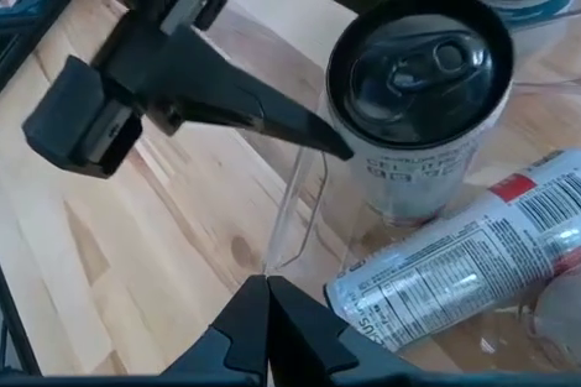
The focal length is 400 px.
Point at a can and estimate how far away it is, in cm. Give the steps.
Position in the image: (539, 224)
Edge pixels: (461, 211), (509, 301)
Span in the image = √((509 - 461)² + (301 - 211)²) = 102 px
Real span ≈ 5.2 cm
Depth = focal length × real span / span in the image = 400 × 5.2 / 102 = 20.4 cm
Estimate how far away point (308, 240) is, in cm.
31.3
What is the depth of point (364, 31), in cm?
13.7
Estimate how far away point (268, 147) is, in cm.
34.8
